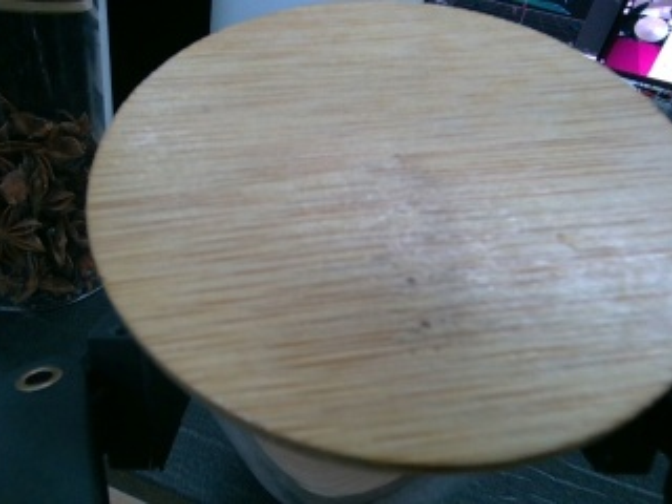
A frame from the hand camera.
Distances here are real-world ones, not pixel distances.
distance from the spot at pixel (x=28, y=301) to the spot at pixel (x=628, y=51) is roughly 1.85 meters
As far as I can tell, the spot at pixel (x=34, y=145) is 0.15 meters from the camera.
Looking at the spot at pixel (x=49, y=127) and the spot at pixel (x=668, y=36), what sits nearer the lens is the spot at pixel (x=49, y=127).
